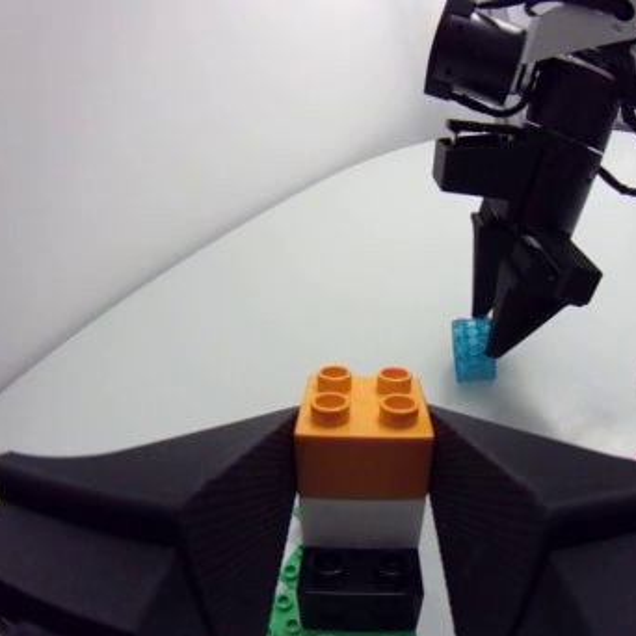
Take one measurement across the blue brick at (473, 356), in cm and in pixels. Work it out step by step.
Physical span ≈ 4.9 cm
Endpoints: (471, 319), (476, 382)
Span in the image = √((476 − 471)² + (382 − 319)²) = 63 px
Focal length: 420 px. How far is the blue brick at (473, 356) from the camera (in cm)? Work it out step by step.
Distance from the camera = focal length × physical span ÷ span in the image = 420 × 4.9 ÷ 63 = 32.7 cm
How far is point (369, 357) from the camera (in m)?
0.37
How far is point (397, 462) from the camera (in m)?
0.09
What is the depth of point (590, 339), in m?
0.32
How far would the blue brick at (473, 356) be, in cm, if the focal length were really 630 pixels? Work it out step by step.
Distance from the camera = focal length × physical span ÷ span in the image = 630 × 4.9 ÷ 63 = 49.0 cm
